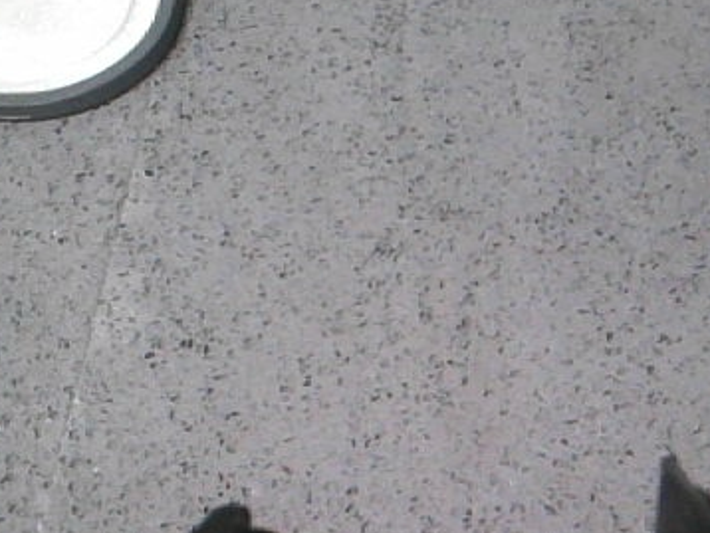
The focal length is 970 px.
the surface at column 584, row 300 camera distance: 27.6 cm
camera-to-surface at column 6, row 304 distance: 30.1 cm
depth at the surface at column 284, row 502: 25.5 cm
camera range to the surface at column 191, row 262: 30.1 cm
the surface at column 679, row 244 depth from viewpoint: 28.3 cm
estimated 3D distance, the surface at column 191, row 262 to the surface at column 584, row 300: 11.8 cm
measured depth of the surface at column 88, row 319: 29.4 cm
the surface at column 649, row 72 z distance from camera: 32.0 cm
